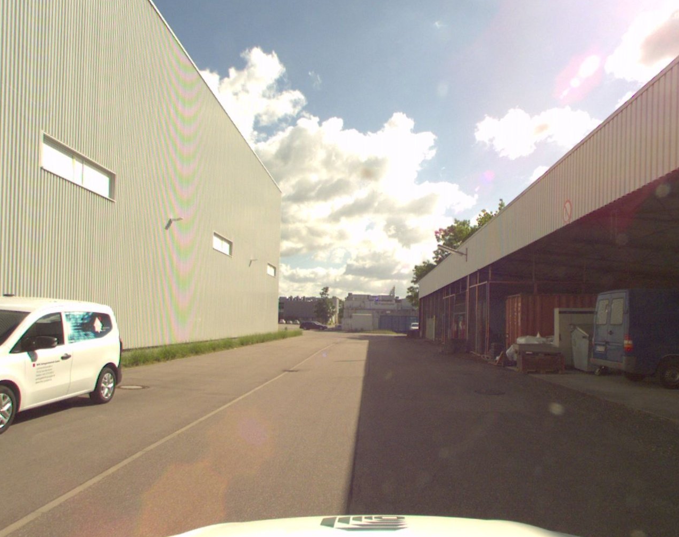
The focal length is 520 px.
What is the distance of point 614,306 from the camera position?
13.3 meters

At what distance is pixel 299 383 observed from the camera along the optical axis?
1299 cm

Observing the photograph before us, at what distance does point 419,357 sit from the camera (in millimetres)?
21883

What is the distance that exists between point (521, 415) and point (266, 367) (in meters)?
11.0

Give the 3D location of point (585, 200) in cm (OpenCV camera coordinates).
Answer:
(549, -147, 1156)

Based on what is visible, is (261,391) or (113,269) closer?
(261,391)

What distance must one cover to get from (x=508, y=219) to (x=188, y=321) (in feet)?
55.8

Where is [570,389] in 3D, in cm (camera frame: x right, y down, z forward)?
(514, 265, 1114)

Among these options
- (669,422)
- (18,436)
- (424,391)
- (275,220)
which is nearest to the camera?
(18,436)

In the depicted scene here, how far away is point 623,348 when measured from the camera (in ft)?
38.0

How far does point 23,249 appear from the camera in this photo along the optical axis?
47.7ft

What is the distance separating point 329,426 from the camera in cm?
730

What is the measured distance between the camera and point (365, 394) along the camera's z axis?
34.6 ft

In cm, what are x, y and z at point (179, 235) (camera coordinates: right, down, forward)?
(-785, -154, 2590)

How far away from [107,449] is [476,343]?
68.4 feet

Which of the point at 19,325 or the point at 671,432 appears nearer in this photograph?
the point at 671,432

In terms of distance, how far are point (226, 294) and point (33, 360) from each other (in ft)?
88.6

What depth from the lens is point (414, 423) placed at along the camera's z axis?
742cm

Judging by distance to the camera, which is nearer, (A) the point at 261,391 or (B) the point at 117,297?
(A) the point at 261,391

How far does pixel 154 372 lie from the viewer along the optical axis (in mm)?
14294

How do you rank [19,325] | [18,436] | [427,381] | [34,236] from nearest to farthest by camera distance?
[18,436] < [19,325] < [427,381] < [34,236]

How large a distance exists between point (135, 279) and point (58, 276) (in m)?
5.03

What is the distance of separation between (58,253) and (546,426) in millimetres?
14773
